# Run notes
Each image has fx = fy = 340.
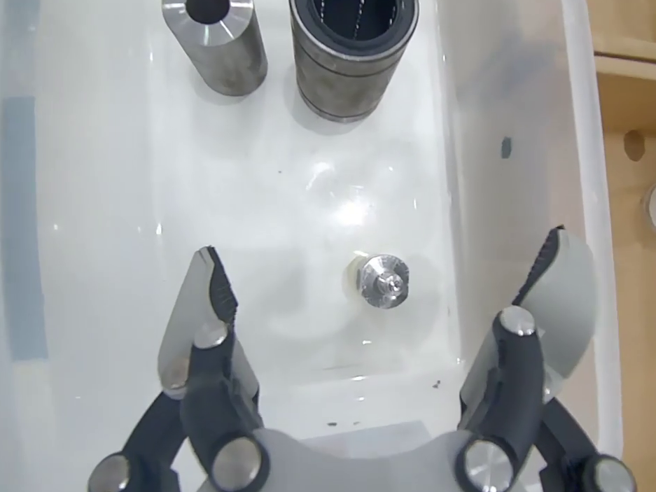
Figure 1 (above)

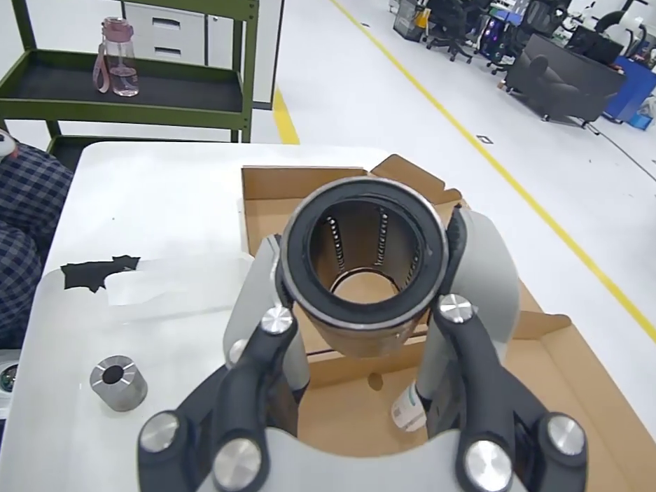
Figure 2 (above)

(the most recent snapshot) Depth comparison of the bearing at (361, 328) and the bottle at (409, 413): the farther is the bottle.
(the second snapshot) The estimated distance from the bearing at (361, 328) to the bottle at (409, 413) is 31 centimeters.
